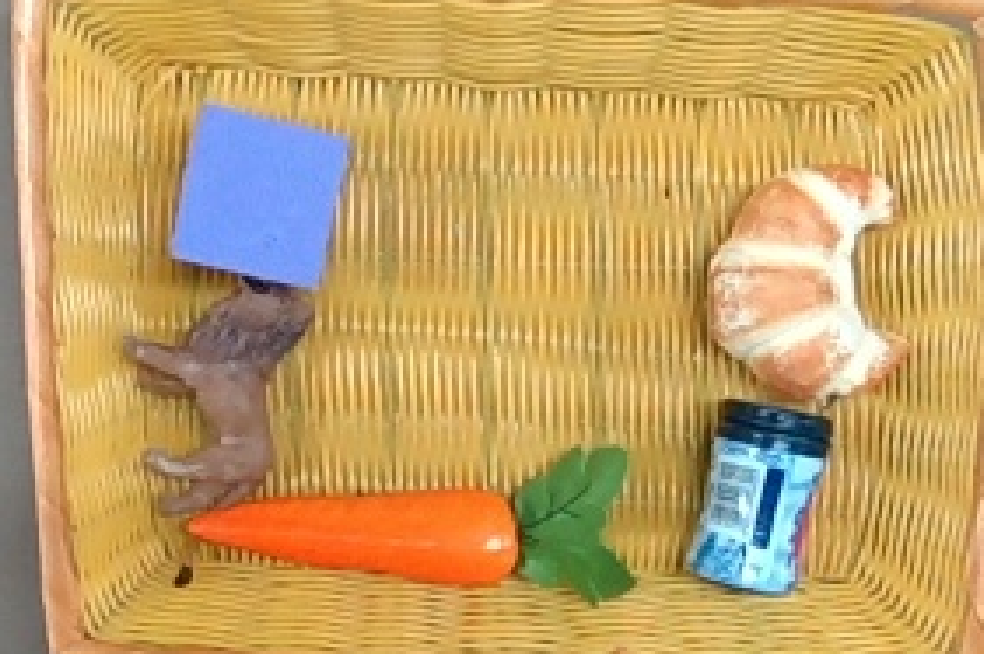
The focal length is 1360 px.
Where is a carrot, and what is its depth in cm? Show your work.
Position in the image: (463, 533)
Edge pixels: (227, 545), (604, 523)
Apparent span = sqrt((604 - 227)^2 + (545 - 523)^2) = 378 px
True span: about 16.5 cm
Distance from the camera = focal length * true span / apparent span = 1360 * 16.5 / 378 = 59.4 cm
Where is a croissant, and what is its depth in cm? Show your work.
Position in the image: (782, 278)
Edge pixels: (793, 173), (815, 399)
Apparent span = sqrt((815 - 793)^2 + (399 - 173)^2) = 227 px
True span: about 9.5 cm
Distance from the camera = focal length * true span / apparent span = 1360 * 9.5 / 227 = 56.9 cm
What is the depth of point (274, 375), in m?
0.601
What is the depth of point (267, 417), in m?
0.588
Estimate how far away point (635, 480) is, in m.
0.611
